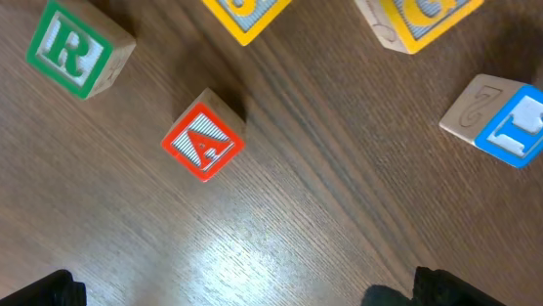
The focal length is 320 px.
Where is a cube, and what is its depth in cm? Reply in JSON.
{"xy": [202, 141], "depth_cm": 14.9}
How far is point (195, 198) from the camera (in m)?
0.20
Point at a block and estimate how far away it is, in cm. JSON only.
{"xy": [495, 116], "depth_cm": 13.9}
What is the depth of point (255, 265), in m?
0.22
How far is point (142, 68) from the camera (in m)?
0.17
